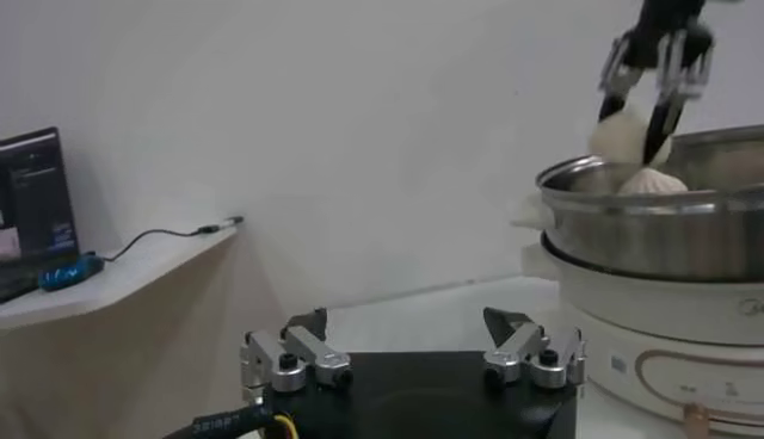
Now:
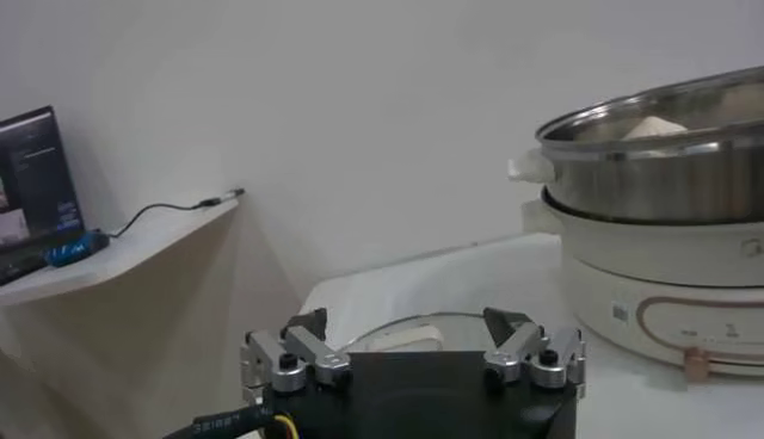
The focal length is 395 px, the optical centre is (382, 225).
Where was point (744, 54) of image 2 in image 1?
[732, 109]
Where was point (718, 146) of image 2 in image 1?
[714, 207]
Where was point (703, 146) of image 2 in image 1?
[700, 206]
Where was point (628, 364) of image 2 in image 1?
[626, 417]
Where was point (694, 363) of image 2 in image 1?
[693, 419]
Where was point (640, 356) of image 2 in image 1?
[638, 408]
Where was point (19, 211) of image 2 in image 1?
[13, 230]
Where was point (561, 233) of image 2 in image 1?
[560, 279]
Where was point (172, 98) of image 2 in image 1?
[177, 125]
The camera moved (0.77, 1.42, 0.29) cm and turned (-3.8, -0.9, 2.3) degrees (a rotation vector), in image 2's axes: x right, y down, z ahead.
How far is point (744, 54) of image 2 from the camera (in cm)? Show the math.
Match in image 1: (732, 109)
Lens distortion: small
With the camera's turn undone = (732, 109) rotated by (3.8, 0.9, -2.3) degrees = (746, 63)
Shift in y = 63 - 54 = 9 px, too small to triangulate
Estimated depth ≈ 61.3 cm
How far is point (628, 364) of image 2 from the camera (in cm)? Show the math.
Match in image 1: (626, 417)
Lens distortion: small
With the camera's turn undone = (626, 417) rotated by (3.8, 0.9, -2.3) degrees = (634, 378)
Shift in y = 378 - 364 = 14 px
Pixels from centre = 378 - 225 = 153 px
Depth = (focal length · move down - pixels from centre · move ahead) / shift = (395 · 1.42 - 153 · 0.29) / 14 = (560.9 - 44.37) / 14 = 516.53 / 14 = 36.9 cm
